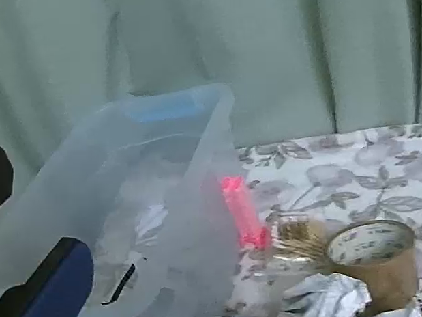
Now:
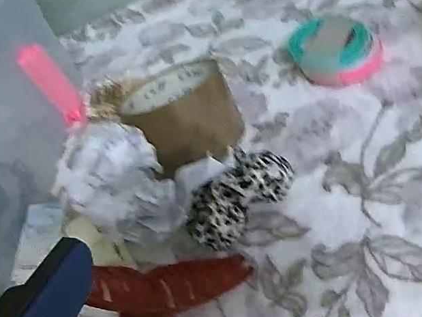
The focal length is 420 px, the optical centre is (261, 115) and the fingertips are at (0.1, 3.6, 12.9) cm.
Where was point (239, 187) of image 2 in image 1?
out of view
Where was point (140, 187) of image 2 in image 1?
out of view
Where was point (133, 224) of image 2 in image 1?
out of view
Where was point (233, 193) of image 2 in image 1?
out of view
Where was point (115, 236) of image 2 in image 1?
out of view
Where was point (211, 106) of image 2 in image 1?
[407, 267]
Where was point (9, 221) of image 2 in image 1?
out of view
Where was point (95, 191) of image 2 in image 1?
out of view
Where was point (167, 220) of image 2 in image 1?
out of view
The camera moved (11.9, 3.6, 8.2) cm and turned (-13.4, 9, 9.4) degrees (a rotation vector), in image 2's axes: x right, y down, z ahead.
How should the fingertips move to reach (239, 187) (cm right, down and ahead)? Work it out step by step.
Same point in image 1: out of view, so can't triangulate
Estimated depth: about 24.1 cm
Right of the camera = (x - centre x) * depth / focal length = (239 - 261) * 24.1 / 420 = -1.3 cm
Down from the camera = (y - centre y) * depth / focal length = (187 - 115) * 24.1 / 420 = 4.1 cm
Offset = (right, down, depth) - fingertips = (-1.3, 4.1, 24.1) - (0.1, 3.6, 12.9) = (-1.4, 0.5, 11.2) cm
If I closed now, would that point be between the fingertips? no
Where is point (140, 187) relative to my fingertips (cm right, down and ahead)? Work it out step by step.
Same point in image 1: out of view, so can't triangulate
Estimated depth: about 24.6 cm
Right of the camera: about -7.4 cm
Down from the camera: about 4.4 cm
Offset = (right, down, depth) - fingertips = (-7.4, 4.4, 24.6) - (0.1, 3.6, 12.9) = (-7.5, 0.8, 11.7) cm
If I closed now, would that point be between the fingertips? no
